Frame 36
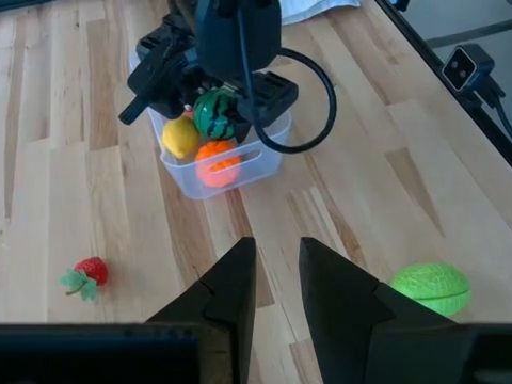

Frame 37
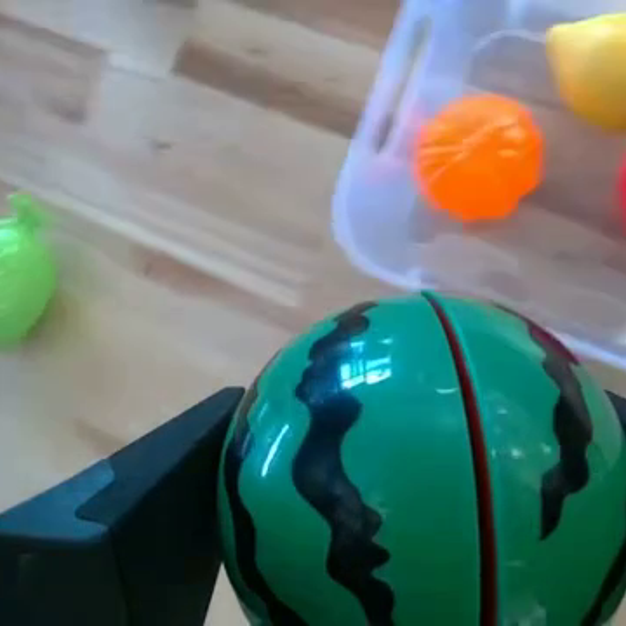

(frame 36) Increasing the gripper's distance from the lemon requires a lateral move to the right.
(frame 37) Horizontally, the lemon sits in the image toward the right.
